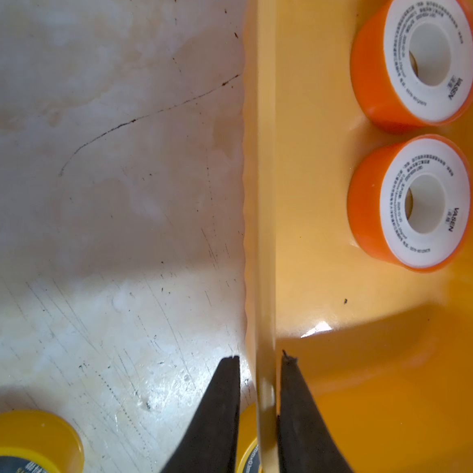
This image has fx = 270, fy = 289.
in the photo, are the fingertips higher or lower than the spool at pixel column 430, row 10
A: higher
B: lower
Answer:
B: lower
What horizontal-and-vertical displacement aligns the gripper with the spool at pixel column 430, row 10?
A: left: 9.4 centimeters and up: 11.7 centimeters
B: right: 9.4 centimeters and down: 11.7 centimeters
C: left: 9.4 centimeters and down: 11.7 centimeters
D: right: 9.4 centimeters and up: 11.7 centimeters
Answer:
D: right: 9.4 centimeters and up: 11.7 centimeters
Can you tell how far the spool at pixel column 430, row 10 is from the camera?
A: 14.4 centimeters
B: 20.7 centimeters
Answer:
A: 14.4 centimeters
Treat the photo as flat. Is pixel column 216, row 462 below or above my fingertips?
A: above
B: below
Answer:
B: below
